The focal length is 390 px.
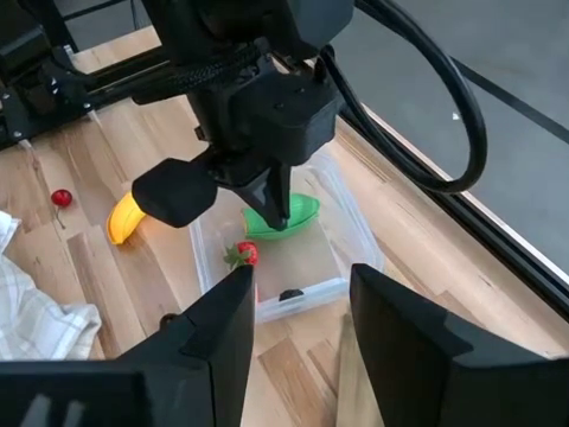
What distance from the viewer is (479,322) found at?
390mm

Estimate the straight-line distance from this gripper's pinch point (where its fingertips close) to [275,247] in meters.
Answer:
0.336

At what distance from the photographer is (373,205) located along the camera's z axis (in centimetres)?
47.3

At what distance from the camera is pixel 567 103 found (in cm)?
180.9

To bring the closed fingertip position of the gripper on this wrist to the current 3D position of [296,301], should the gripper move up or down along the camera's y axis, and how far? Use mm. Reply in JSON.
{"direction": "down", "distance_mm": 67}

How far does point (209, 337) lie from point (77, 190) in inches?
20.51

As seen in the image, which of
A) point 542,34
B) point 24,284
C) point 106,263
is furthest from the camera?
point 542,34

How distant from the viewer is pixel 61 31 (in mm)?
809

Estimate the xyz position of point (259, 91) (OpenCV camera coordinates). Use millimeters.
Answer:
(-17, -83, 260)

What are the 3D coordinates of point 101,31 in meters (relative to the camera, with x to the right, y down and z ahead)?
(-1.114, -1.106, 2.276)

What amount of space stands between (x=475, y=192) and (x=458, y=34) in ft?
3.665

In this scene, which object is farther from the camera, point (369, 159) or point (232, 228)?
point (369, 159)

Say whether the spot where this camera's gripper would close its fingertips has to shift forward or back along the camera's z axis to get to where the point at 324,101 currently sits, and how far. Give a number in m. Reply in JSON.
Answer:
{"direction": "forward", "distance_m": 0.147}

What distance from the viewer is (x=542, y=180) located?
1.563m

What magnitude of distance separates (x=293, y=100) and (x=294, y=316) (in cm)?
23.2

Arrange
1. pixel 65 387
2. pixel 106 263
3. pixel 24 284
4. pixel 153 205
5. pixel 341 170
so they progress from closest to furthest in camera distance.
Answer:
pixel 65 387, pixel 153 205, pixel 24 284, pixel 106 263, pixel 341 170

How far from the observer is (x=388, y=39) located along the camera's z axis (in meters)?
2.164

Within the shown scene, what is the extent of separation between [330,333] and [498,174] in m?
1.481

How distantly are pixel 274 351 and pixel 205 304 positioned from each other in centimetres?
32.3

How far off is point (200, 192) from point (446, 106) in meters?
1.838

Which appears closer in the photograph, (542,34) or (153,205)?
(153,205)

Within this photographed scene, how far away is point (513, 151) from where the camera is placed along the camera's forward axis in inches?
65.08

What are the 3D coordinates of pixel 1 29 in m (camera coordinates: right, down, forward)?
(-0.344, -0.224, 0.450)

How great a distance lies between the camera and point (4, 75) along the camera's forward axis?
492 millimetres

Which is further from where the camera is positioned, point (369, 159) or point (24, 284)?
point (369, 159)

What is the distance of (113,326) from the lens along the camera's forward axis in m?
0.398

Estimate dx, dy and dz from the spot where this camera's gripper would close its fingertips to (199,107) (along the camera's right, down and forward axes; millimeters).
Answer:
(-65, -92, 155)
